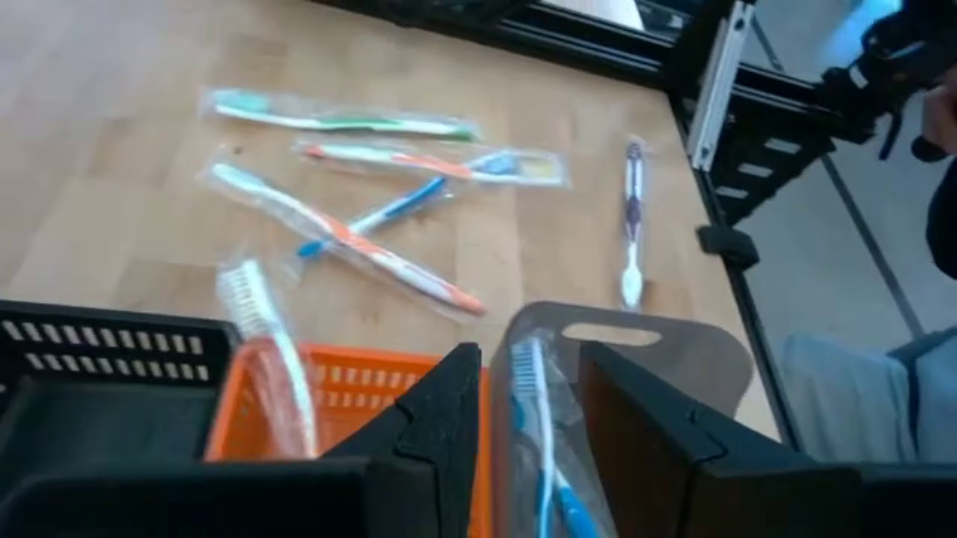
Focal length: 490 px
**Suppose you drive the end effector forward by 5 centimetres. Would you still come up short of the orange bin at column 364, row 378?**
yes

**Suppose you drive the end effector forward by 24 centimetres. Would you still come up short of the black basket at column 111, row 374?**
no

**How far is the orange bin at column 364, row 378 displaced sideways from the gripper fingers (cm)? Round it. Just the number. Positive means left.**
7

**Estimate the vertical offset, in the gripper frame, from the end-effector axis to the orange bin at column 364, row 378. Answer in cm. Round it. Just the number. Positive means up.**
-7

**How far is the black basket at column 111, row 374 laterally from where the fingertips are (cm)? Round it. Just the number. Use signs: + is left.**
19

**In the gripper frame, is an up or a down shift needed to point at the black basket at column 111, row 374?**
down

